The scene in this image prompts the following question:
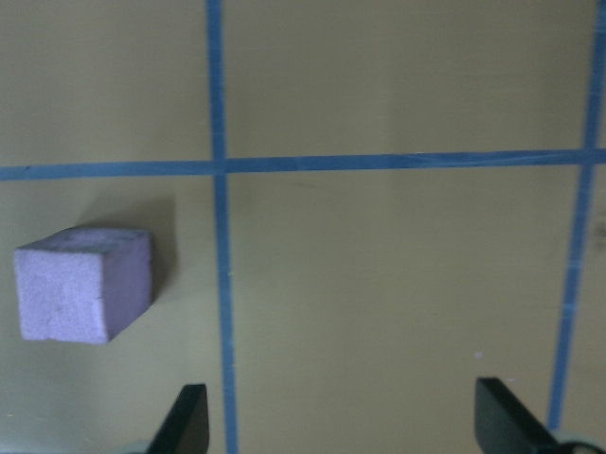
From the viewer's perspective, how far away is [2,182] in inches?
12.49

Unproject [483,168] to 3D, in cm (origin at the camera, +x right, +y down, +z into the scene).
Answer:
(11.7, -3.8, 29.1)

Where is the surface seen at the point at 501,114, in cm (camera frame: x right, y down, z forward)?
(12.6, -7.2, 28.3)

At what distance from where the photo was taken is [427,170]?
294 millimetres

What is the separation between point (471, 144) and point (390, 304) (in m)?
0.123

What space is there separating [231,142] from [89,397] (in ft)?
0.776

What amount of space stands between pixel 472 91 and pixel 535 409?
0.236 meters

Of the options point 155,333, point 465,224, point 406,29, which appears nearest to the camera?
point 406,29

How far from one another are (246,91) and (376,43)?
8.9 centimetres

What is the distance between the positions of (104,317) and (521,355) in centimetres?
28.4

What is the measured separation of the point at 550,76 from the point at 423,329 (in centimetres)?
18.8

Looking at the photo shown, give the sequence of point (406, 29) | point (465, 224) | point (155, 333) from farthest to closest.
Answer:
point (155, 333)
point (465, 224)
point (406, 29)

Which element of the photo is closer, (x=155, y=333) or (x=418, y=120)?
(x=418, y=120)

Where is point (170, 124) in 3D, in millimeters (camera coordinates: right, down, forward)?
(-93, -70, 300)

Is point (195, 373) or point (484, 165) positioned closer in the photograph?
point (484, 165)

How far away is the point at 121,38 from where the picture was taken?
0.290m

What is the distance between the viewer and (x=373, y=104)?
0.943 feet

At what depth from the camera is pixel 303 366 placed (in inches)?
13.04

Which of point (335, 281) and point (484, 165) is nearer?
point (484, 165)

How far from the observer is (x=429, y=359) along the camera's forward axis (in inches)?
12.70

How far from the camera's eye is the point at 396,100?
286 millimetres

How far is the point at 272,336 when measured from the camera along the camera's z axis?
328mm

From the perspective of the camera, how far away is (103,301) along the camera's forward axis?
10.26 inches
